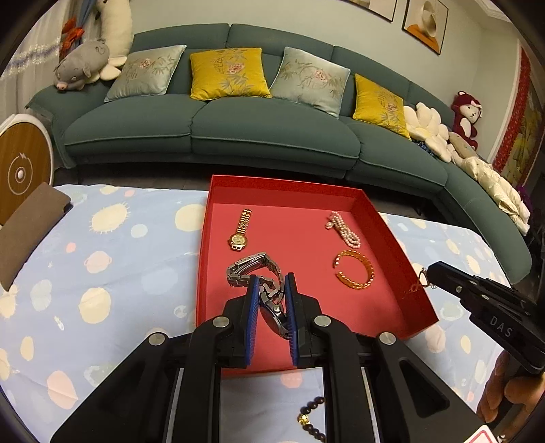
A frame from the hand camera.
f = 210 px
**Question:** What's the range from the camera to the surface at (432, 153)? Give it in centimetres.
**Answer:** approximately 103.4 centimetres

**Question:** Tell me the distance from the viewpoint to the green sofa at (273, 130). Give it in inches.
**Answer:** approximately 29.1 inches

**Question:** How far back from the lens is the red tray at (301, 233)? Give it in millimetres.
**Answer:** approximately 295 millimetres

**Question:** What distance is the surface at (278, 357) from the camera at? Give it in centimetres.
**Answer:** approximately 16.9 centimetres

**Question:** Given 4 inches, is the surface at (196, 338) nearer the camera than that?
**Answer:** yes

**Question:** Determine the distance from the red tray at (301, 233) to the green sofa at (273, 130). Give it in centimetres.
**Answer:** approximately 58.7 centimetres

